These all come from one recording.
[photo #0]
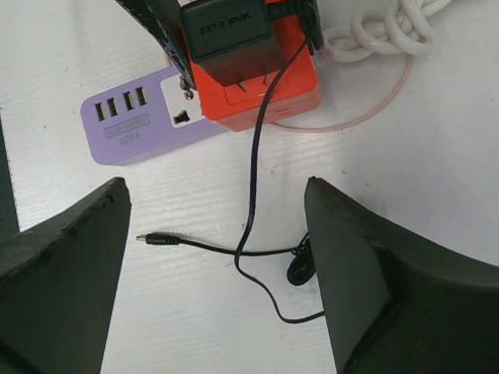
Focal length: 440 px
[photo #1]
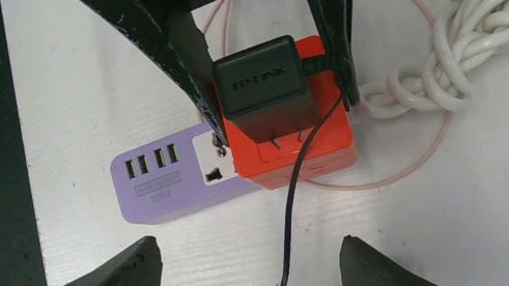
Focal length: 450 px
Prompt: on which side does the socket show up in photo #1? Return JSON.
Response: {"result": "left"}

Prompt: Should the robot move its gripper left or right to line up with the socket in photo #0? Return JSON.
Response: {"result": "left"}

